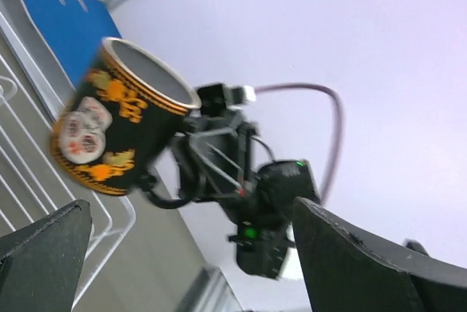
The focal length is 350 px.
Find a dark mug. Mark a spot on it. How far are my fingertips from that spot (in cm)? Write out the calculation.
Where the fingertips would meet: at (189, 206), depth ≈ 14.9 cm
Dark mug: at (130, 105), depth ≈ 28.2 cm
Forward = object depth - fingertip depth = 28.2 - 14.9 = 13.3 cm
Right of the fingertips ≈ -4.7 cm
Down from the fingertips ≈ -6.5 cm
Straight-line distance = sqrt(forward^2 + right^2 + down^2) = sqrt(13.3^2 + (-4.7)^2 + (-6.5)^2) = 15.5 cm
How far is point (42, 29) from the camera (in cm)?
58.5
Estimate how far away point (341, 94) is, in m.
0.744
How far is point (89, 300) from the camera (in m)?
0.492
